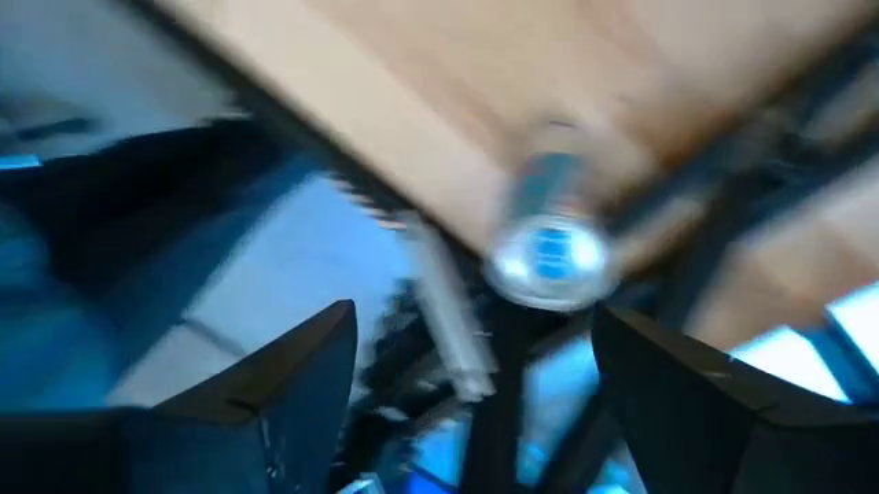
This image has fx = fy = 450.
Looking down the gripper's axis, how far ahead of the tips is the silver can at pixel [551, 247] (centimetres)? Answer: 9.0
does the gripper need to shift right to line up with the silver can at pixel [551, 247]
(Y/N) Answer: Y
